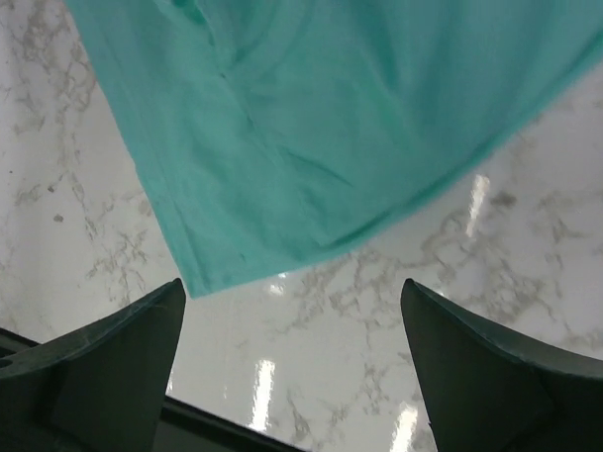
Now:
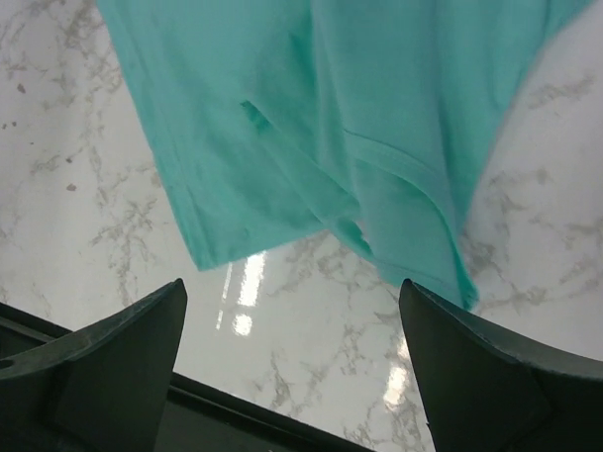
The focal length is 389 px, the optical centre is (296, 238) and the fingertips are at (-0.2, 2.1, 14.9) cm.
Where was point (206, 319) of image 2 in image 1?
[213, 353]
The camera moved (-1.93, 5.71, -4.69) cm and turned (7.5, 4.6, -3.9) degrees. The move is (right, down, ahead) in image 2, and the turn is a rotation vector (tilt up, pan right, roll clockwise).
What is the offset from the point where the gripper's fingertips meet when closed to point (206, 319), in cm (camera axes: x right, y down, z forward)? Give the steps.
Match in image 1: (213, 353)
Lens distortion: small
Corrected for the turn = (213, 353) rotated by (-7.5, -4.6, 3.9) degrees = (165, 407)
Parallax in y = 407 - 319 = 88 px
Pixels from centre = 407 - 238 = 169 px
Depth = (focal length × move down - pixels from centre × move ahead) / parallax = (389 × 5.71 - 169 × (-4.69)) / 88 = (2221.19 - (-792.61)) / 88 = 3013.8 / 88 = 34.2 cm
Right of the camera = (x - centre x) × depth / focal length = (206 - 296) × 34.2 / 389 = -7.9 cm
Down from the camera = (y - centre y) × depth / focal length = (319 - 238) × 34.2 / 389 = 7.1 cm
From the fingertips = (right, down, depth) - fingertips = (-7.9, 7.1, 34.2) - (-0.2, 2.1, 14.9) = (-7.7, 5.0, 19.3) cm
Would closing now pinch that exact spot? no
